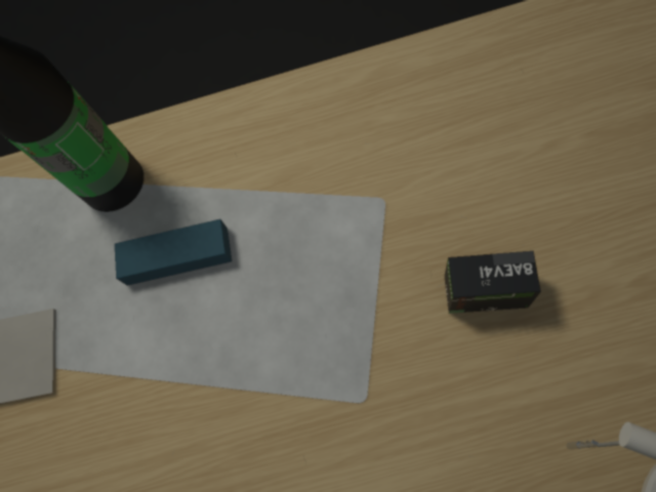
what depth is the box at pixel (491, 282) at
Tell me briefly. -> 0.507 m from the camera.
how about the block at pixel (172, 252), is it farther than 1.4 m from the camera
(yes/no) -> No
how far away is the spot at pixel (252, 482) from the camera in this shot
Answer in a sentence. -> It's 0.527 m away.
Check whether the spot at pixel (31, 359) lies at a greater depth than the spot at pixel (550, 466). (yes/no) -> Yes
depth from camera for the spot at pixel (23, 324)
Tell me briefly. -> About 0.606 m.
